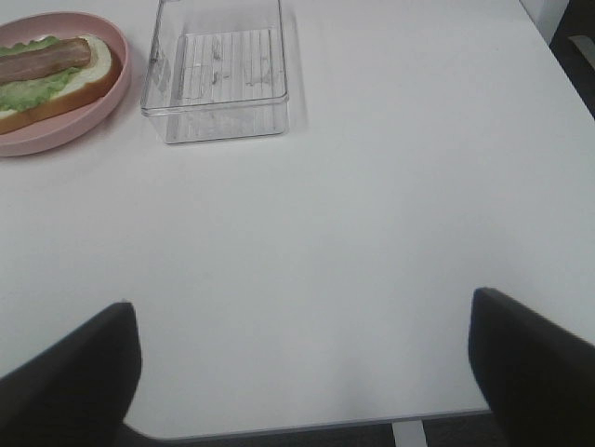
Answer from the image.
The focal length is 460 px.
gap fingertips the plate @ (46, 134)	39.7 centimetres
